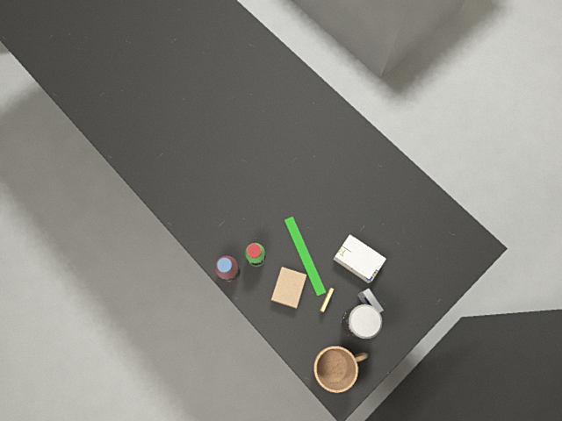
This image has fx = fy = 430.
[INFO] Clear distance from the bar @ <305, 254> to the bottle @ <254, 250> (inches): 3
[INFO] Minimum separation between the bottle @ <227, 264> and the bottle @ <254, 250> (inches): 1
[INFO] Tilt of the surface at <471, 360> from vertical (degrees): 0
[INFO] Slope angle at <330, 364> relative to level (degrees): 0
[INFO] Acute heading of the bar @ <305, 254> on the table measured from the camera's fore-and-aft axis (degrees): 23
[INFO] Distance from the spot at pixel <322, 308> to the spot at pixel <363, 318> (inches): 5
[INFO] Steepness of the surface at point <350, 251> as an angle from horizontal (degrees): 0
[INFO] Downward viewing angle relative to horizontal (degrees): 74
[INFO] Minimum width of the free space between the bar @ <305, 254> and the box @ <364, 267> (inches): 2
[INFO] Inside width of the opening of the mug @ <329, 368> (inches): 3
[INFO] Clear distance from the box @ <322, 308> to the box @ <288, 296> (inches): 2
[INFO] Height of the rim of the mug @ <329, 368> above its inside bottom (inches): 3
